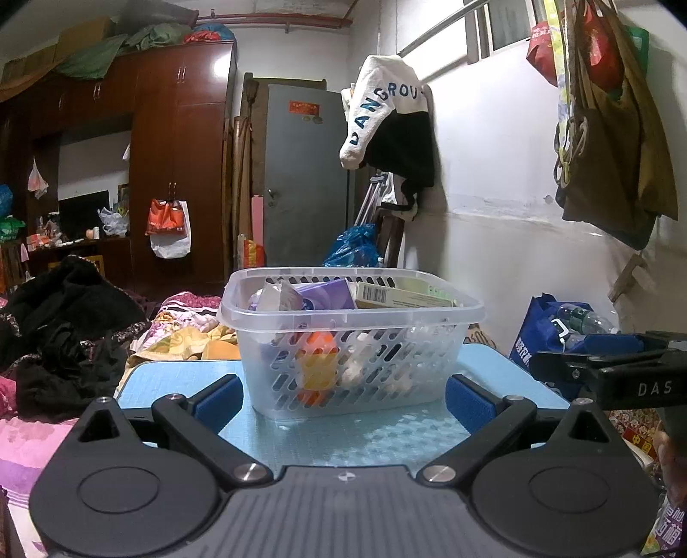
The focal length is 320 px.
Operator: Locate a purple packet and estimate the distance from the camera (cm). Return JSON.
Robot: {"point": [329, 294], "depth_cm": 36.5}
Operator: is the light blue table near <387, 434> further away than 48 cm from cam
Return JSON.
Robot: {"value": false}
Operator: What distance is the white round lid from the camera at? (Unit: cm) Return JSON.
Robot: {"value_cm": null}
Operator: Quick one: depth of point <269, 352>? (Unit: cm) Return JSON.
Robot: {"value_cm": 29.2}
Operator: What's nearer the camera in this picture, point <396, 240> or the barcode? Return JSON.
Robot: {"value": "barcode"}
